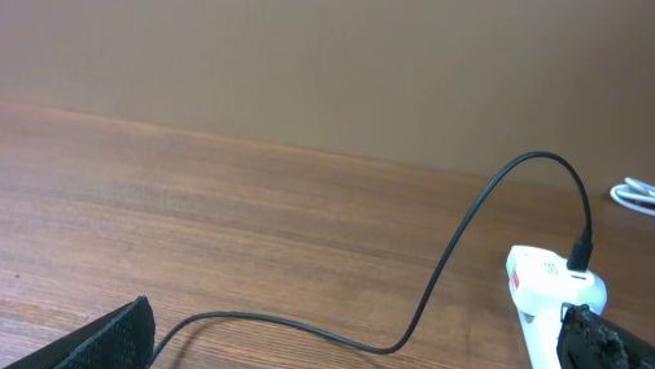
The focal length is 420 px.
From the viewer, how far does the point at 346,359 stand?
309 mm

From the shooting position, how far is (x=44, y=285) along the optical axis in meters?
0.352

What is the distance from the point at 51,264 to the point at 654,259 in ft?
2.004

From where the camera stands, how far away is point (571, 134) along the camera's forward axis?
556 millimetres

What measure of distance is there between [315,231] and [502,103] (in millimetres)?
316

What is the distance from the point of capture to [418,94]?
57.1cm

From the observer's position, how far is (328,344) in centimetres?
31.9

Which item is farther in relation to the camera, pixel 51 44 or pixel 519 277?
pixel 51 44

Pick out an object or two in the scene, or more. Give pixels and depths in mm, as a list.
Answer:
- charger (551,278): 318 mm

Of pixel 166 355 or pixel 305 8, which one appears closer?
pixel 166 355

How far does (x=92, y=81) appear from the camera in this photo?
656 mm

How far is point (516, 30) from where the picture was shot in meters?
0.509

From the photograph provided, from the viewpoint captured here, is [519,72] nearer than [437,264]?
No

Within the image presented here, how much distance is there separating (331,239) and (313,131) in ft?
0.767

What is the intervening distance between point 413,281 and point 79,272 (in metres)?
0.288

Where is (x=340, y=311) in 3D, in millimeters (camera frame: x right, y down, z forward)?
(12, 104, 350)

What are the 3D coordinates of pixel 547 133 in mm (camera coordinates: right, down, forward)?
(307, -71, 561)

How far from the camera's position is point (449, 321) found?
13.70 inches
